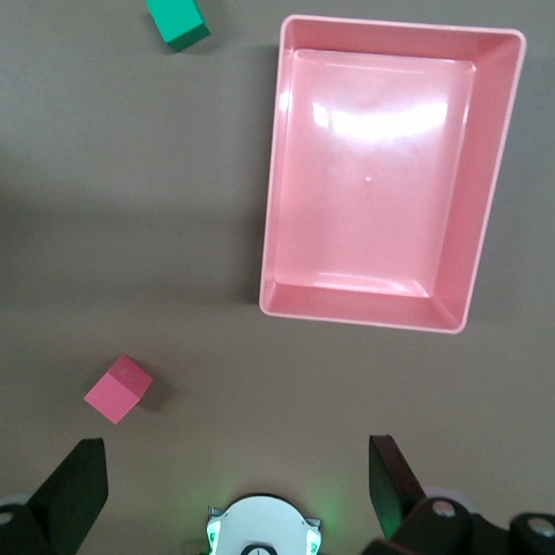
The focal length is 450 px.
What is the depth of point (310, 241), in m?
0.606
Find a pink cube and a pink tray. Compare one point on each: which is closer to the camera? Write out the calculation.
Pink cube: at (124, 384), depth ≈ 62.4 cm
Pink tray: at (394, 110), depth ≈ 54.9 cm
Depths: 54.9 < 62.4
Closer to the camera: pink tray
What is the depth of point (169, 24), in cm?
50.0
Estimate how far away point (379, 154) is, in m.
0.566
